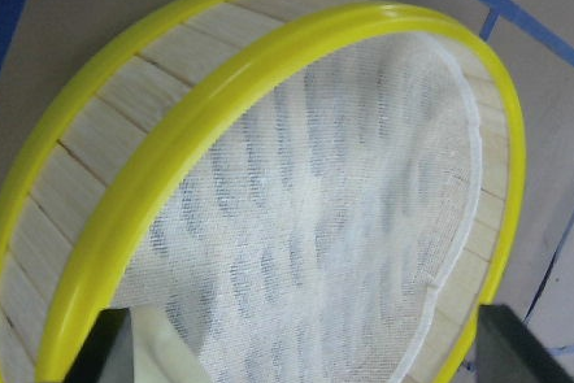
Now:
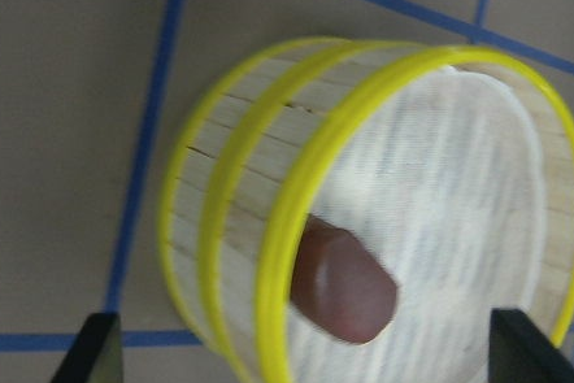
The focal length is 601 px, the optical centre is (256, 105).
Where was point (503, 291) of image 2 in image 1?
out of view
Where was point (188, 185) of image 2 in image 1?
[44, 215]
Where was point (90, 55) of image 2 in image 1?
out of view
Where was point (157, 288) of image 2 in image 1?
out of view
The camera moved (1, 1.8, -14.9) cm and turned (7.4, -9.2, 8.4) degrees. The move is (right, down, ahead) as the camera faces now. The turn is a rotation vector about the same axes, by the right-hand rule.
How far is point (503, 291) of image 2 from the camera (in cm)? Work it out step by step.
Match in image 1: out of view, so can't triangulate
Depth by eye ≈ 37.2 cm
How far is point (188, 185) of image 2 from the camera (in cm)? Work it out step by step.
Match in image 1: (44, 215)
Lens distortion: small
Corrected for the turn = (44, 215) rotated by (-7.4, 9.2, -8.4) degrees = (165, 314)
Disparity in y = 314 − 185 = 129 px
Pixels from centre = 314 − 105 = 209 px
Depth = (focal length × move down − pixels from centre × move ahead) ÷ disparity = (601 × 1.8 − 209 × (-14.9)) ÷ 129 = (1081.8 − (-3114.1)) ÷ 129 = 4195.9 ÷ 129 = 32.5 cm
